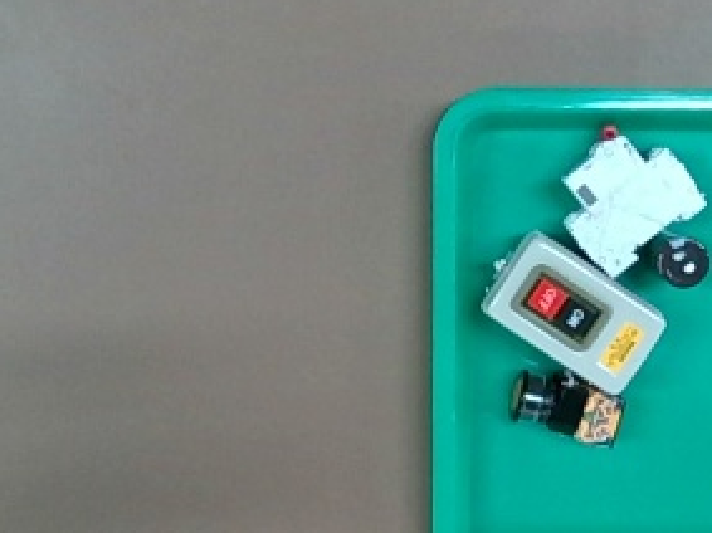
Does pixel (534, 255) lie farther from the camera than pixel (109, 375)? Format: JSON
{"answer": false}
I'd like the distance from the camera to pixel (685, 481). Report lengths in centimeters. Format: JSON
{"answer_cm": 61.9}
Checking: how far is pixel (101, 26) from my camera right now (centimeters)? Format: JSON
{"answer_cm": 62.1}
